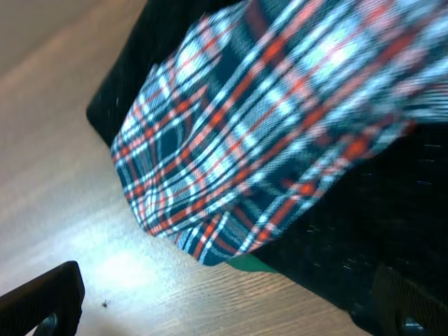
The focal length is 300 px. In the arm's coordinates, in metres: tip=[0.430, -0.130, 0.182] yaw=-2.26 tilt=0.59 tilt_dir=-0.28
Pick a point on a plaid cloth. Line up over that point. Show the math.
Plaid cloth: at (297, 80)
Spot straight below the gripper: (276, 237)
Error right in the picture: about 0.018 m
Error up in the picture: about 0.079 m
Picture right, in the arm's axes = (cos(yaw), sin(yaw)) = (cos(-2.26), sin(-2.26)) = (-0.636, -0.772)
Picture up, in the arm's axes = (-sin(yaw), cos(yaw)) = (0.772, -0.636)
Move = error right * picture right + error up * picture up = 0.018 * (-0.636, -0.772) + 0.079 * (0.772, -0.636) = (0.050, -0.064) m
Goal = tip + move = (0.430, -0.130) + (0.050, -0.064) = (0.480, -0.194) m
Distance to move = sqrt(0.050^2 + (-0.064)^2) = 0.081 m
Lined up to begin with (within 0.02 m)? 0.081 >= 0.02, so no
